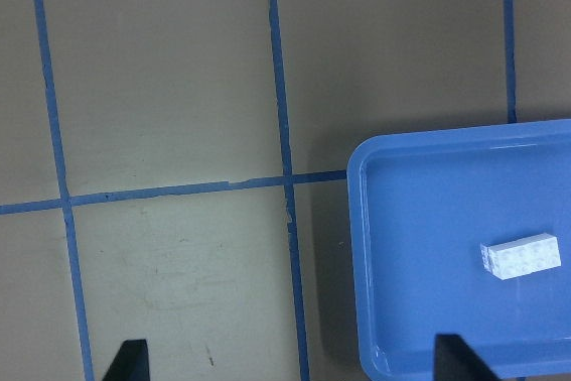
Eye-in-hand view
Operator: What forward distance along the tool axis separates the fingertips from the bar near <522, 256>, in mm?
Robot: Roughly 320 millimetres ahead of the tips.
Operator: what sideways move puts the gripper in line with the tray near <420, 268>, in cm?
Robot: 16.8 centimetres right, approximately.
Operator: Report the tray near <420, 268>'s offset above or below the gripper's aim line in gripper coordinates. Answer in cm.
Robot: The TCP, moving up or down in the gripper's frame to center on the tray near <420, 268>, needs to go 7.8 centimetres down.
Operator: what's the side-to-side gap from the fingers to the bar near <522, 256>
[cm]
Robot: 26.5 centimetres right to line up with the bar near <522, 256>.
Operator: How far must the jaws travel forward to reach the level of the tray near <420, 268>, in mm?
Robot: About 340 millimetres.
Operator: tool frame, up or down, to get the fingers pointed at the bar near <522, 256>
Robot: For pointing at the bar near <522, 256>, the required vertical shift in the gripper frame is down.
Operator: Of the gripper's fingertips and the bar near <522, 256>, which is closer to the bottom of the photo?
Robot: The gripper's fingertips are closer to the bottom edge than the bar near <522, 256>.
